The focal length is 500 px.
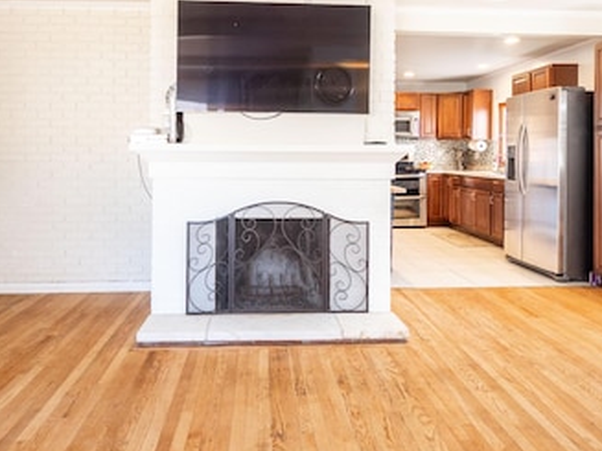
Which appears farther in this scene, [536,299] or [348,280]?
[536,299]

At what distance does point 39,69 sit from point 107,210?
1.32m

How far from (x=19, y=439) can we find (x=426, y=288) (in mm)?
3320

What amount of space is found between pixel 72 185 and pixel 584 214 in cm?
457

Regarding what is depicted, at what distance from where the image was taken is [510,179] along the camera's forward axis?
5409 mm

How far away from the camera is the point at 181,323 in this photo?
10.5 ft

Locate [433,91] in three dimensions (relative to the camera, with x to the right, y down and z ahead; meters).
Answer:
(2.26, -2.36, 8.49)

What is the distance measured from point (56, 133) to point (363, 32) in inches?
105

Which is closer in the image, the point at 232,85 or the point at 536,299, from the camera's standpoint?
the point at 232,85

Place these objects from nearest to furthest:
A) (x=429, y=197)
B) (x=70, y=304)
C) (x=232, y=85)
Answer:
1. (x=232, y=85)
2. (x=70, y=304)
3. (x=429, y=197)

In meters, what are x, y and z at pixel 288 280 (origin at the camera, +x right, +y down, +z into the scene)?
(-0.10, 0.37, 3.58)

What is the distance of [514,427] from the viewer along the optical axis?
88.0 inches

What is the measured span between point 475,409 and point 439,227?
606 centimetres

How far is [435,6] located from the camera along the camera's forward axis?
4.33m

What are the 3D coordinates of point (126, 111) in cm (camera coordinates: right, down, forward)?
(-148, -97, 402)

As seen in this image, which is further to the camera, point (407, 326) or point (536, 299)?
point (536, 299)

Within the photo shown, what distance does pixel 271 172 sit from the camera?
10.9ft

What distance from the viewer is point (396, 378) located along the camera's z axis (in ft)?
8.82

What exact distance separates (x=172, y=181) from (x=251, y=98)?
77 cm

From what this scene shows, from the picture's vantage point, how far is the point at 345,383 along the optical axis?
2607mm

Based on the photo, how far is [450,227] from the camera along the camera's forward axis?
26.8 feet

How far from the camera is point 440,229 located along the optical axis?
26.4 feet

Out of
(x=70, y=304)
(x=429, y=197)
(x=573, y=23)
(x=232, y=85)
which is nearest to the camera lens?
(x=232, y=85)
